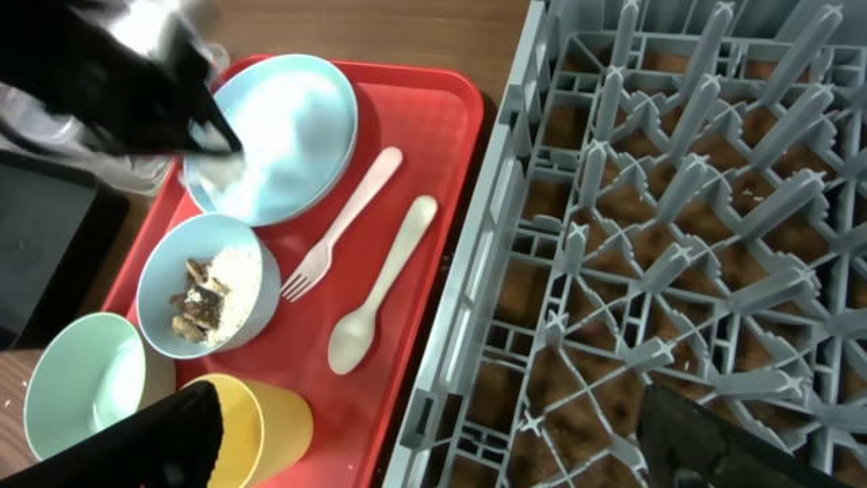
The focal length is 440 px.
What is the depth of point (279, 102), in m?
0.446
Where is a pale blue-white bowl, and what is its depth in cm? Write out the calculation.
Location: (209, 232)
Opposite edges: (136, 302), (277, 265)
Span in pixels = sqrt((277 - 136)^2 + (302 - 265)^2) = 146 px
Physical span ≈ 12.0 cm
Depth = focal length * physical span / span in pixels = 440 * 12.0 / 146 = 36.2 cm
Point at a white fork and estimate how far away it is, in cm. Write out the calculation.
Location: (312, 270)
Opposite edges: (289, 299), (399, 150)
Span in pixels = sqrt((399 - 289)^2 + (299 - 150)^2) = 185 px
Physical span ≈ 15.7 cm
Depth = focal length * physical span / span in pixels = 440 * 15.7 / 185 = 37.3 cm
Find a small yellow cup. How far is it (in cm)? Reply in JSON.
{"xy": [266, 412], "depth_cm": 26.5}
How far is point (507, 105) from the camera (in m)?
0.272
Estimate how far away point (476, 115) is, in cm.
37.2
